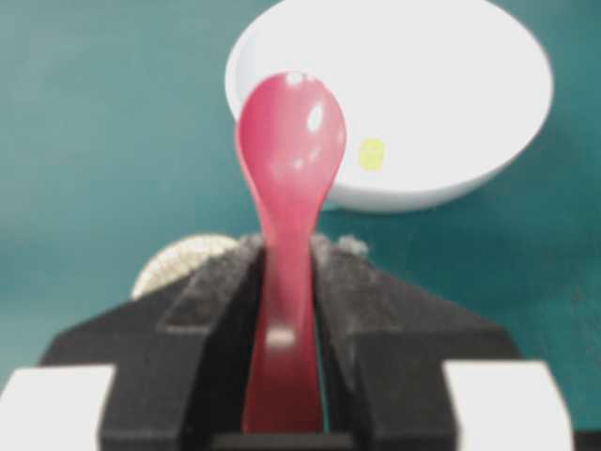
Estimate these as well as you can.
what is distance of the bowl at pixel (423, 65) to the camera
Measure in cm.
Approx. 35.2cm

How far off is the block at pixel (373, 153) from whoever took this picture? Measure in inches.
Approx. 12.3in

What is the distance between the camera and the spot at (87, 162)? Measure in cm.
Approx. 34.7cm

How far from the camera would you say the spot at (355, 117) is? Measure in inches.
Approx. 13.9in

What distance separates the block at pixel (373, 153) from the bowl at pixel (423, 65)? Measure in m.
Approx. 0.077m

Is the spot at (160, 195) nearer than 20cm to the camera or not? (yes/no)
No

